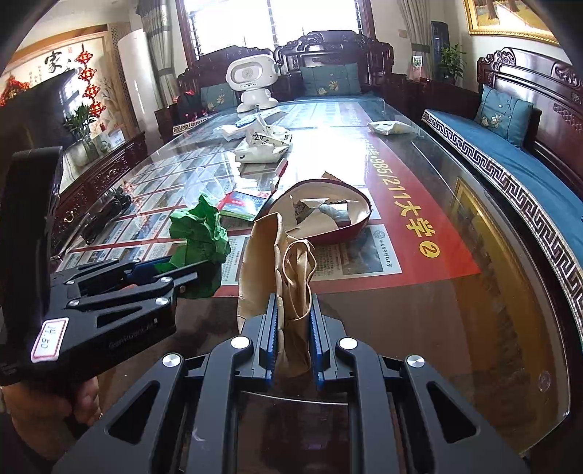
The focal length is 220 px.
**what is distance of the spot near (280, 262) to the camera**
The spot near (280, 262) appears at a camera distance of 121 millimeters.

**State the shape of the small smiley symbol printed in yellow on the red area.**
The smiley symbol is round.

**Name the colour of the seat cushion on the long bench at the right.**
The bench cushion is blue.

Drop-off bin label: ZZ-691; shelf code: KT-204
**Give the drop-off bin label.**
The drop-off bin label is ZZ-691.

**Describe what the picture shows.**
A black gripper holds a crumpled tan piece of material over a long, glossy table scattered with crumpled items, with a blue-cushioned wooden bench alongside and a white device at the far end.

**I want to know how far the spot at pixel (169, 109) is from the camera.**
The range from the camera to the spot at pixel (169, 109) is 1566 millimeters.

